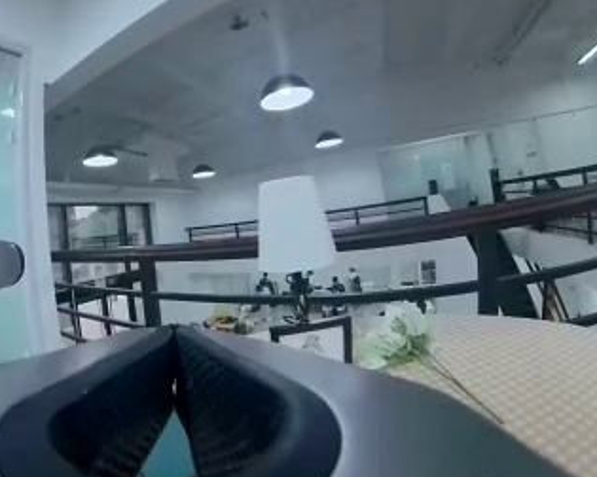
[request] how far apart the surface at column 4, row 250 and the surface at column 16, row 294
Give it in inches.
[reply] 70.3
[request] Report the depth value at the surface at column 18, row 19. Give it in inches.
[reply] 33.9
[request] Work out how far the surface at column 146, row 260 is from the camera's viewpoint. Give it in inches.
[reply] 46.7
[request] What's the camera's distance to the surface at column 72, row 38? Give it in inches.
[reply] 43.4
